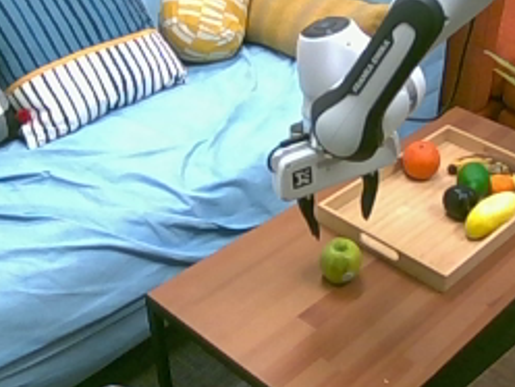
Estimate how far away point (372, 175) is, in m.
1.266
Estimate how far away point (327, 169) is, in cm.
121.1
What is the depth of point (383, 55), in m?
0.937
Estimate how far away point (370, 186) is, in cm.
127.6
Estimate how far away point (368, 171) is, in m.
1.249
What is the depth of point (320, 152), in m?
1.188
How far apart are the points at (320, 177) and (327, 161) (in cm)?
2.7
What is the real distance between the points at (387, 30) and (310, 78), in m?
0.205
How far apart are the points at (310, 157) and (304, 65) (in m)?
0.144
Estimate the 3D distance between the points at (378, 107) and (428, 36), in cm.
11.0
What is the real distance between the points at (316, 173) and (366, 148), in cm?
19.9
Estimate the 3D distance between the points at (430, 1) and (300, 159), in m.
0.356
